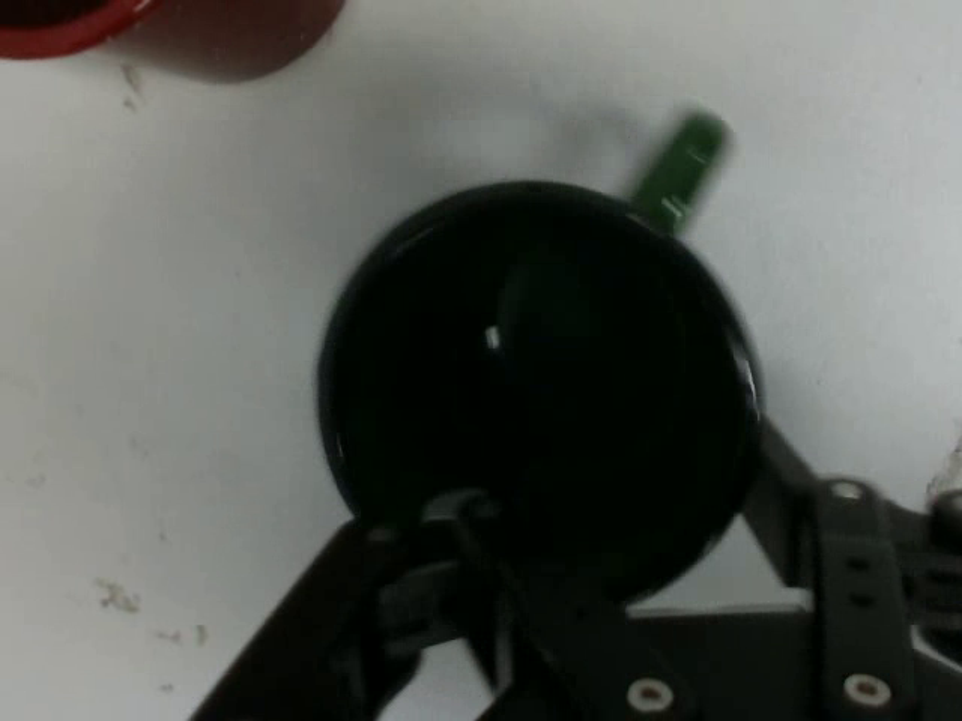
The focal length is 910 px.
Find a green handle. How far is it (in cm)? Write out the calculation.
Position in the image: (683, 159)
Opposite edges: (655, 156), (705, 184)
Size in the image = √((705 - 655)² + (184 - 156)²) = 57 px
Real size ≈ 1.3 cm
Distance = focal length · real size / size in the image = 910 · 1.3 / 57 = 20.8 cm
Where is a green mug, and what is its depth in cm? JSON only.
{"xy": [525, 362], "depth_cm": 24.4}
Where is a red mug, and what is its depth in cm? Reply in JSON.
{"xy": [194, 30], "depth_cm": 20.4}
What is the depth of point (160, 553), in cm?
28.7
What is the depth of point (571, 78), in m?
0.246
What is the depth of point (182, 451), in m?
0.281
